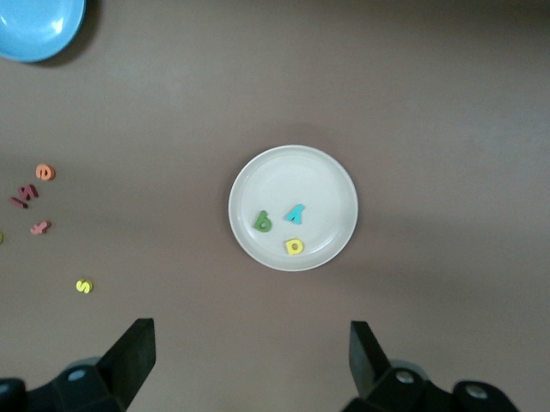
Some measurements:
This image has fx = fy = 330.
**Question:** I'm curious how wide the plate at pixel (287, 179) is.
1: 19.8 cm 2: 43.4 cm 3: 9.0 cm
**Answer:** 1: 19.8 cm

